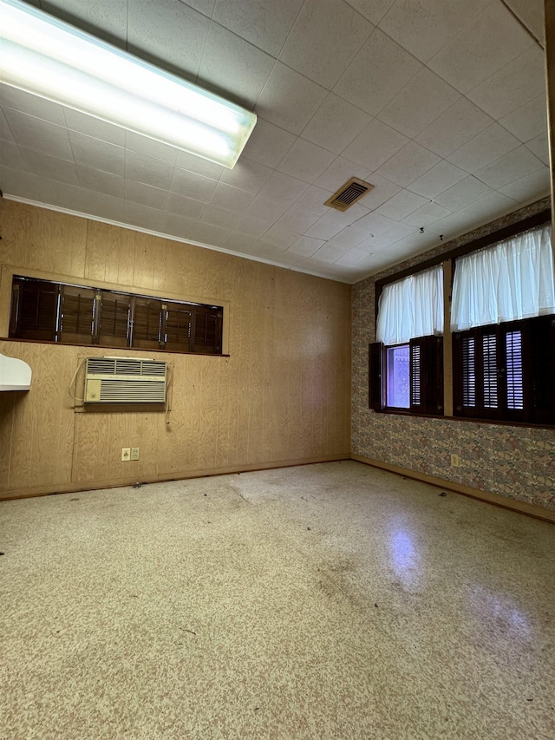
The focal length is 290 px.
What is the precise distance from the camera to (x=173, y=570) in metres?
1.67

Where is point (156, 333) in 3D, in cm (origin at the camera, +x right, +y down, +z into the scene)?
(-139, -42, 337)

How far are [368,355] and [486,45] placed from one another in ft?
10.5

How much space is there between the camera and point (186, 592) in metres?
1.48

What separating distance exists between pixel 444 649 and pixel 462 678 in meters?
0.12

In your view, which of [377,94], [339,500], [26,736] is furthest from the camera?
[339,500]

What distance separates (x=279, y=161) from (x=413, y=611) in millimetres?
2982

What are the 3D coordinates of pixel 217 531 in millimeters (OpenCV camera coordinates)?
(-442, 1183, 2146)

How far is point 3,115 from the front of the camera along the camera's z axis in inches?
76.6

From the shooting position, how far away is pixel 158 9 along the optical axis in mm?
1405

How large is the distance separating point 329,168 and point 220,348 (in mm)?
2217

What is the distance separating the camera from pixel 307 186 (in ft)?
8.43

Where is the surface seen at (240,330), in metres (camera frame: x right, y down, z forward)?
(-0.48, -0.51, 3.83)

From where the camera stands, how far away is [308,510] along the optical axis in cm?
257

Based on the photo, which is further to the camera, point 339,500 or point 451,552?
point 339,500

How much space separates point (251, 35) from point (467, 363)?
316 cm

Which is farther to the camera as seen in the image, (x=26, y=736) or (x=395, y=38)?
(x=395, y=38)

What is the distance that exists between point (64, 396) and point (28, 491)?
0.92 meters

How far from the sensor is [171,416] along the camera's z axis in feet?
11.0

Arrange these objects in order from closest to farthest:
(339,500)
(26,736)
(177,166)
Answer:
(26,736) < (177,166) < (339,500)

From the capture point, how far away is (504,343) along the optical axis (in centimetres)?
282

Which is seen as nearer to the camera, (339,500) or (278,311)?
(339,500)

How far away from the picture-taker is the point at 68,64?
160 centimetres
